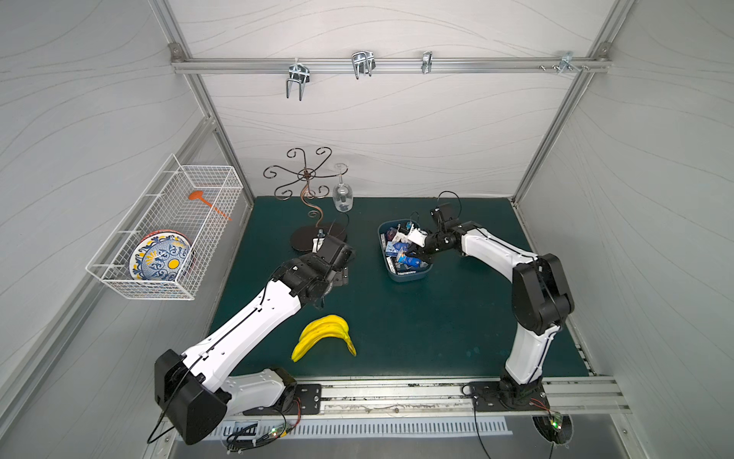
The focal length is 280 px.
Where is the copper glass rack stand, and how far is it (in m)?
(308, 175), 0.867 m
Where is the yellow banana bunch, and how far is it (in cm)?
(330, 326), 82.2 cm
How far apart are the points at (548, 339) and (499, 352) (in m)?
0.32
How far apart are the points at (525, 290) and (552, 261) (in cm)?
8.4
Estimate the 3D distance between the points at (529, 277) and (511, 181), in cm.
81.1
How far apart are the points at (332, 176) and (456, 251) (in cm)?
42.1
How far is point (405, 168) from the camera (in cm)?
117.5
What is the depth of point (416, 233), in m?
0.84
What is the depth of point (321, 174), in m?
0.86
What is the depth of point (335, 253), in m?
0.57
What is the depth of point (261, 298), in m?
0.48
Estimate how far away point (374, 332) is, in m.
0.86
